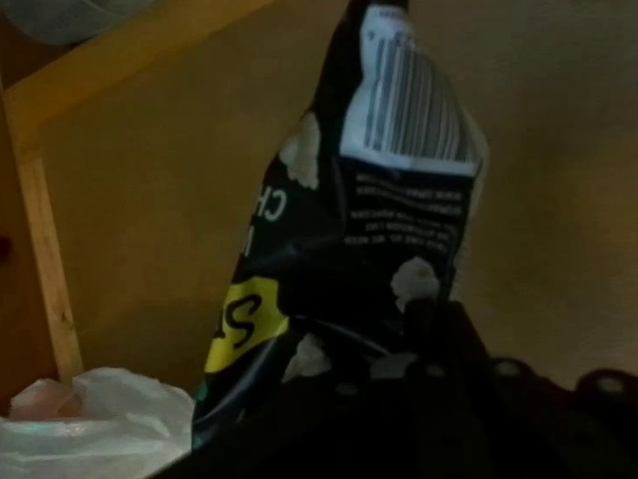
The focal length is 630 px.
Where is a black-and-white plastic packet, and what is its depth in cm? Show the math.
Location: (367, 193)
Edge pixels: (262, 185), (460, 248)
Size in pixels = sqrt((460 - 262)^2 + (248 - 185)^2) = 208 px
Real size ≈ 4.9 cm
Distance = focal length * real size / size in pixels = 630 * 4.9 / 208 = 14.8 cm
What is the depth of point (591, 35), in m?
0.313
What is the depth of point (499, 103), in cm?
33.9
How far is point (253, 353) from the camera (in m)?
0.148
